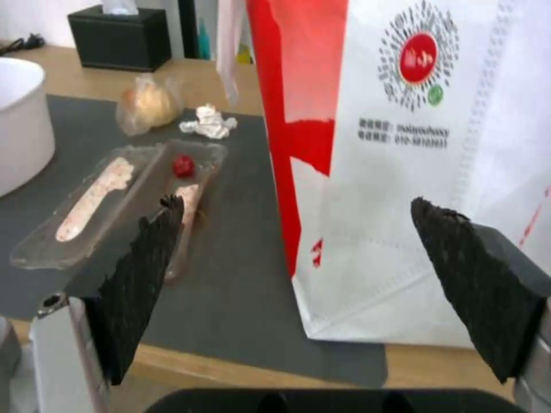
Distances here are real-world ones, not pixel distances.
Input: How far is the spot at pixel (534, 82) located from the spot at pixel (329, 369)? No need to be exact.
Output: 214 mm
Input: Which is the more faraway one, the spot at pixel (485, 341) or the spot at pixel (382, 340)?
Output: the spot at pixel (382, 340)
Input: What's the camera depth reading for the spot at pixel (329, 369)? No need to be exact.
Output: 249 mm
